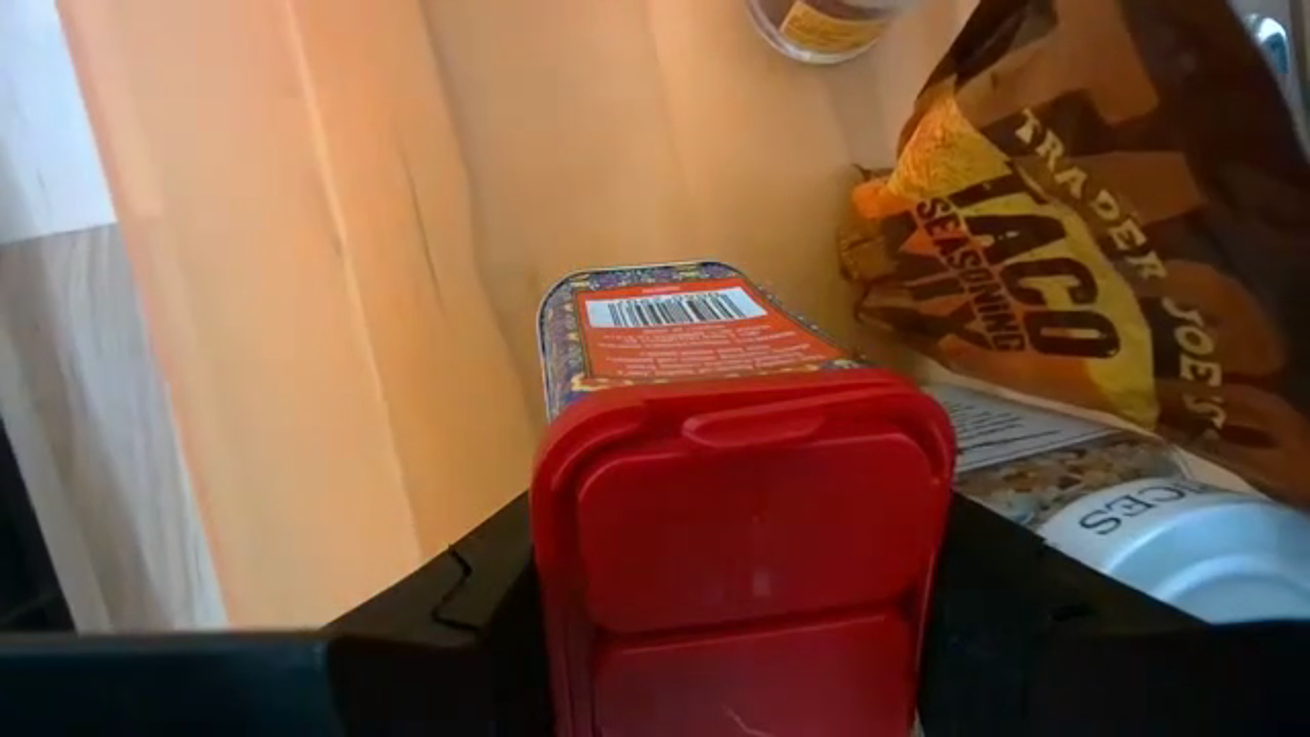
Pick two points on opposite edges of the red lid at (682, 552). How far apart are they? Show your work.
Physical size ~ 4.4 cm
Edge pixels: (535, 552), (938, 552)
Apparent size = 938 - 535 = 403 px
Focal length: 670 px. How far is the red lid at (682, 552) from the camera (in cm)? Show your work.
Depth = focal length * physical size / apparent size = 670 * 4.4 / 403 = 7.3 cm
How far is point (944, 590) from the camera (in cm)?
7.9
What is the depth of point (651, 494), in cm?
6.5
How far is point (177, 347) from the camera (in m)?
0.168
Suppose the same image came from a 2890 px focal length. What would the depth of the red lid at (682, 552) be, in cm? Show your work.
Depth = focal length * physical size / apparent size = 2890 * 4.4 / 403 = 31.6 cm
